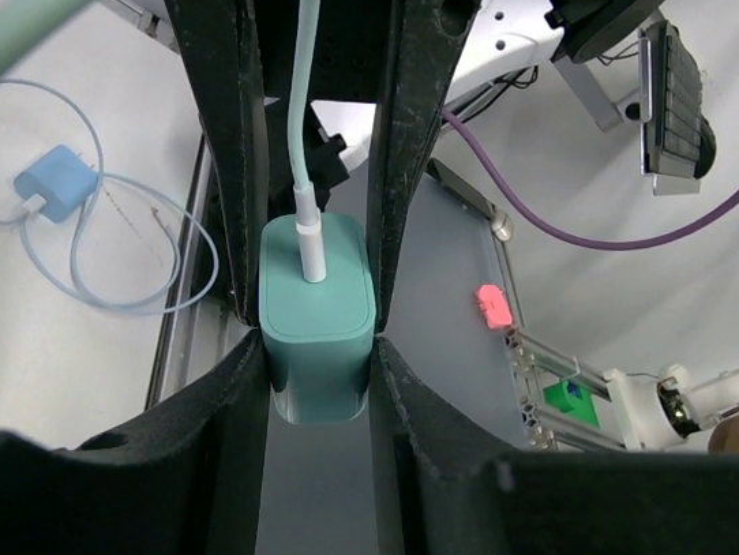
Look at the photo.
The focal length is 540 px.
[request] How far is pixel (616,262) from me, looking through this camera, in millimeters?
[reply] 1124 mm.
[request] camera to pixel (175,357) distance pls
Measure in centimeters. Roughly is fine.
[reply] 41 cm.
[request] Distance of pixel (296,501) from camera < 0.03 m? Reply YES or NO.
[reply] NO.
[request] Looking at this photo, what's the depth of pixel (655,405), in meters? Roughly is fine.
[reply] 0.85 m.
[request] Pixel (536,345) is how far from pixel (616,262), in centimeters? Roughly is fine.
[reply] 39 cm.
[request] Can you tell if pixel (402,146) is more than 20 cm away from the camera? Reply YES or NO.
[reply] NO.
